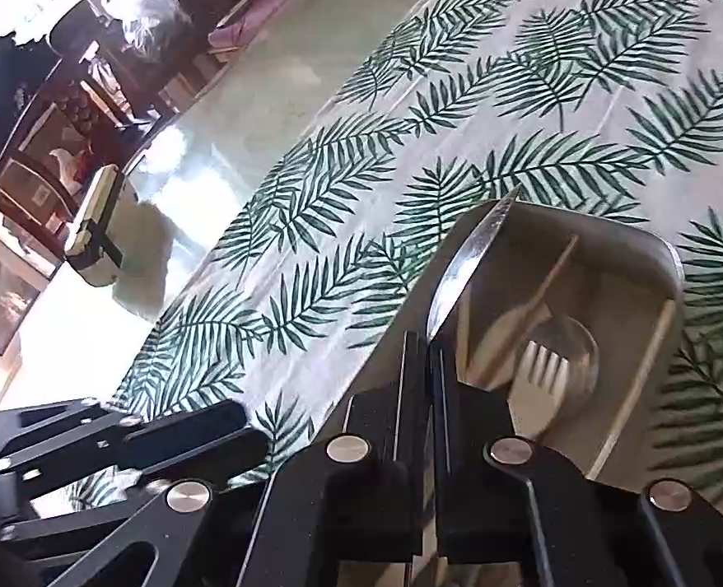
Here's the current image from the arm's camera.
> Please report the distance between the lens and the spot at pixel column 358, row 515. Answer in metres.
0.075 m
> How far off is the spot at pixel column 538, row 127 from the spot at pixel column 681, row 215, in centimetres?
13.2 cm
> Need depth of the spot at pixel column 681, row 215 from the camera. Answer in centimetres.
23.9 cm
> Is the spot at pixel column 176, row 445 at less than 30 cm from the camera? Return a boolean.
True
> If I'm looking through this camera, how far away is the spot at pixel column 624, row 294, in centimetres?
23.4 cm
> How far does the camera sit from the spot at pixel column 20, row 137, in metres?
0.985 m
